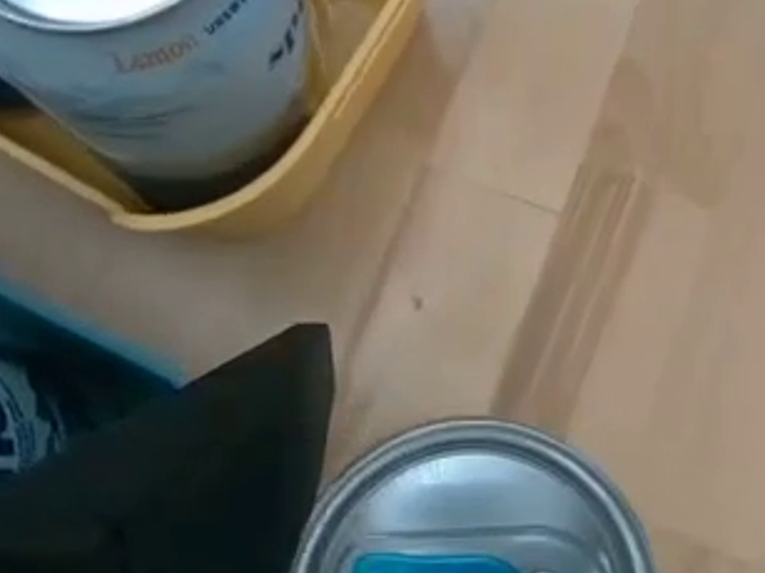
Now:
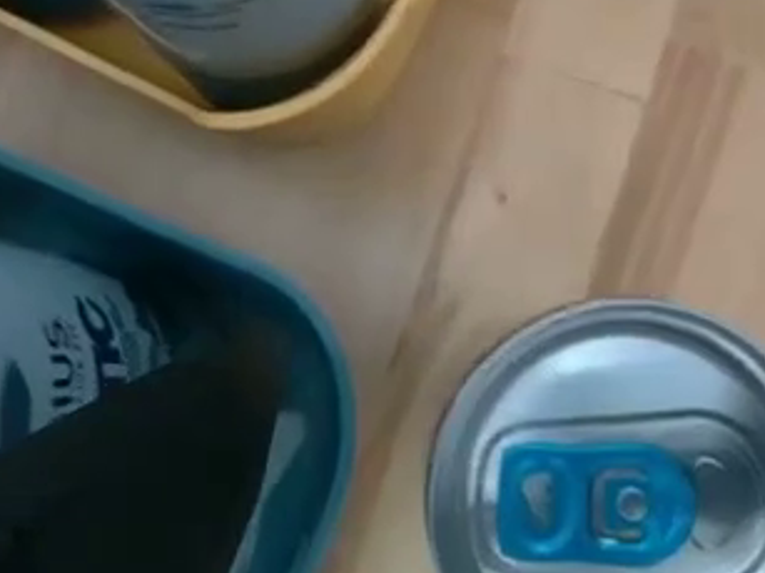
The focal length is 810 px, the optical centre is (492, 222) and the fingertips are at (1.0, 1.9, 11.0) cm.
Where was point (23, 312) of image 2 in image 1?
out of view
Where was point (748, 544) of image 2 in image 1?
out of view
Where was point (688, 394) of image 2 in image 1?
[533, 512]
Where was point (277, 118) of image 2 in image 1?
[193, 221]
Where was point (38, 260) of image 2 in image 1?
out of view
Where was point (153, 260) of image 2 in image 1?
[62, 351]
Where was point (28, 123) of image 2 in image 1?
out of view
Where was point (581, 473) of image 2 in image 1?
out of view
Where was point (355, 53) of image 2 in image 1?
[274, 164]
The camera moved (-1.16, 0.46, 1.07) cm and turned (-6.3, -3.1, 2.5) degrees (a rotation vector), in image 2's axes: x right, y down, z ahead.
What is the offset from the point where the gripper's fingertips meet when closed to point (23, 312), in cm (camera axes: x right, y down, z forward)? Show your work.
In image 1: out of view, so can't triangulate
Estimated depth ≈ 12.7 cm
Right of the camera = (x − centre x) × depth / focal length = (23 − 492) × 12.7 / 810 = -7.4 cm
Down from the camera = (y − centre y) × depth / focal length = (312 − 222) × 12.7 / 810 = 1.4 cm
Offset = (right, down, depth) − fingertips = (-7.4, 1.4, 12.7) − (1.0, 1.9, 11.0) = (-8.4, -0.5, 1.7) cm
If I closed now, would that point be between the fingertips? no
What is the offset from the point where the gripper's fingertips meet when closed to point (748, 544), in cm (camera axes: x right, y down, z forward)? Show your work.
In image 1: out of view, so can't triangulate
Estimated depth ≈ 10.4 cm
Right of the camera = (x − centre x) × depth / focal length = (748 − 492) × 10.4 / 810 = 3.3 cm
Down from the camera = (y − centre y) × depth / focal length = (544 − 222) × 10.4 / 810 = 4.1 cm
Offset = (right, down, depth) − fingertips = (3.3, 4.1, 10.4) − (1.0, 1.9, 11.0) = (2.3, 2.2, -0.6) cm
If I closed now, would that point be between the fingertips? no
